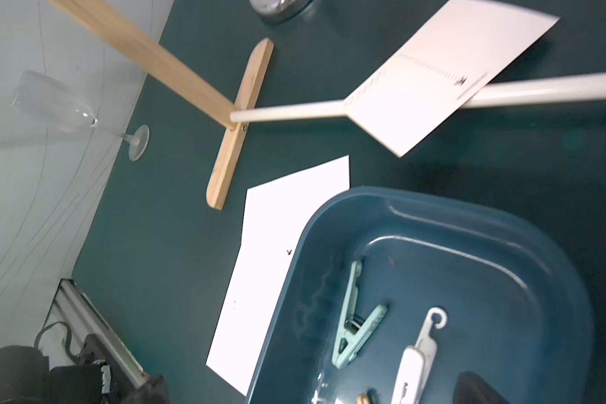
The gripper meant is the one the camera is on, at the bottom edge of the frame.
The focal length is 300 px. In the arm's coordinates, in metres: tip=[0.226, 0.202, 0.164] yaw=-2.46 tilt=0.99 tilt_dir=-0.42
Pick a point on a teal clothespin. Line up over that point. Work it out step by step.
Teal clothespin: pixel (354, 333)
Where the gripper would land: (431, 370)
Error right in the image ≈ -0.054 m
Error up in the image ≈ 0.023 m
Image right, in the arm's axes = (cos(yaw), sin(yaw)) = (cos(-2.46), sin(-2.46)) = (-0.777, -0.630)
Image up, in the arm's axes = (-sin(yaw), cos(yaw)) = (0.630, -0.777)
Move = error right × image right + error up × image up = -0.054 × (-0.777, -0.630) + 0.023 × (0.630, -0.777) = (0.056, 0.016) m
New position = tip + move = (0.226, 0.202) + (0.056, 0.016) = (0.282, 0.218) m
Distance to move = √(0.056² + 0.016²) = 0.058 m
Lined up before moving (within 0.02 m)? 0.058 ≥ 0.02, so no
